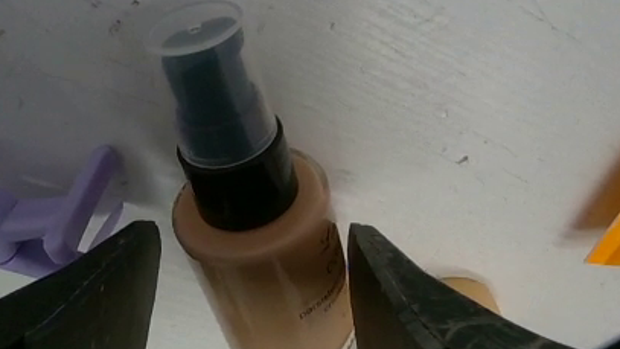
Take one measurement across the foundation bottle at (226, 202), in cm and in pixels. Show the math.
Real size ≈ 3.3 cm
Edges: (174, 228), (312, 161)
Size in the image = √((312 - 174)² + (228 - 161)²) = 153 px
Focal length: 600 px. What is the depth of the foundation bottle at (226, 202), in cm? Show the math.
Depth = focal length × real size / size in the image = 600 × 3.3 / 153 = 12.9 cm
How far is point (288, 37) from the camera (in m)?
0.130
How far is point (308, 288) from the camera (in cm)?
12.8
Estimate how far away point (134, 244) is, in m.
0.124
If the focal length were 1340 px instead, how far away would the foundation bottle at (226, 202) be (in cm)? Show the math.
Depth = focal length × real size / size in the image = 1340 × 3.3 / 153 = 28.9 cm
